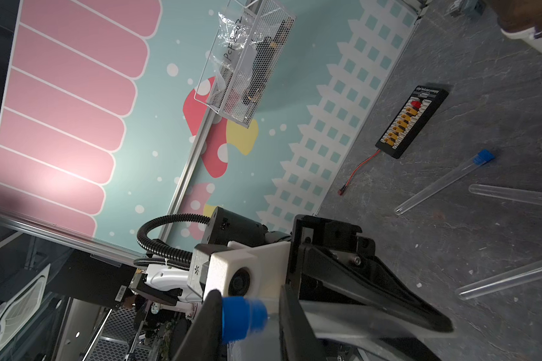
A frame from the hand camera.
0.6 meters forward along the gripper axis — would that still leave it short of the test tube @ (483,157)? (yes/no)
Answer: no
In this picture, how far from the camera is the blue stopper @ (245,315)? Use a full sentence.
Answer: From the lens, the blue stopper @ (245,315) is about 0.084 meters away.
Is the test tube @ (483,157) leftwards compared to the claw? (yes/no)
Answer: no
